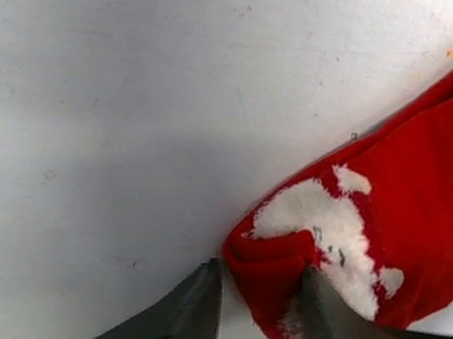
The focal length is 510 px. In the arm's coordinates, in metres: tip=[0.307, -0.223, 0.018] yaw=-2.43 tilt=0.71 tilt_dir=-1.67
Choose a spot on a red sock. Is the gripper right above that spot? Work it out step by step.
Red sock: pixel (401, 216)
Going straight down, the gripper lands at: (257, 274)
Error right in the picture: about 0.053 m
Error up in the picture: about 0.007 m
Picture right, in the arm's axes = (cos(yaw), sin(yaw)) = (cos(-2.43), sin(-2.43)) = (-0.757, -0.653)
Picture up, in the arm's axes = (-sin(yaw), cos(yaw)) = (0.653, -0.757)
Move = error right * picture right + error up * picture up = 0.053 * (-0.757, -0.653) + 0.007 * (0.653, -0.757) = (-0.036, -0.040) m
Goal = tip + move = (0.307, -0.223) + (-0.036, -0.040) = (0.271, -0.263) m
Length of the move = sqrt((-0.036)^2 + (-0.040)^2) = 0.054 m
Lined up (within 0.02 m)? 0.054 >= 0.02, so no
